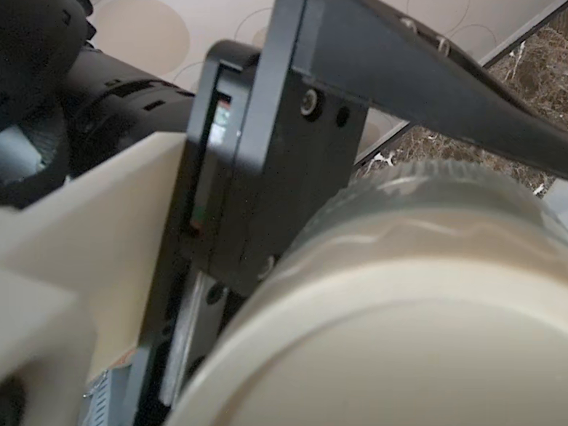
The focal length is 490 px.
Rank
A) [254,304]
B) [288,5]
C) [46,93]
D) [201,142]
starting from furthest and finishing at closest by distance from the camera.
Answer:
[46,93] → [201,142] → [288,5] → [254,304]

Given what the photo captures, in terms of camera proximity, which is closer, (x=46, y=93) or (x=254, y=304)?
(x=254, y=304)

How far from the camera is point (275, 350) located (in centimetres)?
6.8

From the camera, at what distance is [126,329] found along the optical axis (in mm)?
137

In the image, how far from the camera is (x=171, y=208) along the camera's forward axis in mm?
137

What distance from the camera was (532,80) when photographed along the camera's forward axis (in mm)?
611

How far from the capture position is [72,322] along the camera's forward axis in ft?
0.27

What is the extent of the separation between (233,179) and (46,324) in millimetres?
59

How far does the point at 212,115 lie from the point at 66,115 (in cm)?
7.7

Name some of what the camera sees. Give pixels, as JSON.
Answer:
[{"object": "lidded jar", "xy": [422, 404]}]

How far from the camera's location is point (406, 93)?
4.18 inches

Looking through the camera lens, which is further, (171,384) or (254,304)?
(171,384)

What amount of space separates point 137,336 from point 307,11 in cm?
8.6

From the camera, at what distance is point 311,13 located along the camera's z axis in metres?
0.11

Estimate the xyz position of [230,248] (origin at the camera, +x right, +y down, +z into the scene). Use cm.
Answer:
(-1.1, 0.8, 13.3)

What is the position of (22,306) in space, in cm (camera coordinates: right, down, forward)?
(-3.1, 1.0, 7.8)

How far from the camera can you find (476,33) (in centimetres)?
71.8
